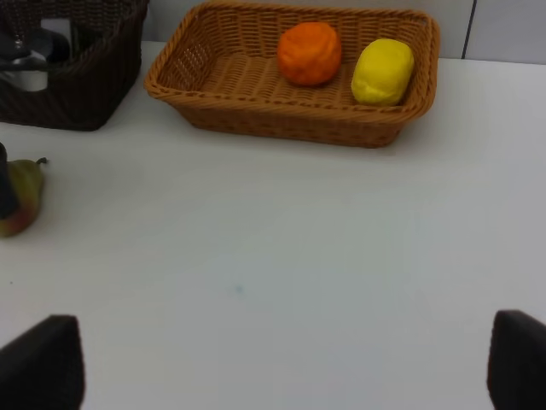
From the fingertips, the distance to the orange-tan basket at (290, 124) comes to 16.9 inches.
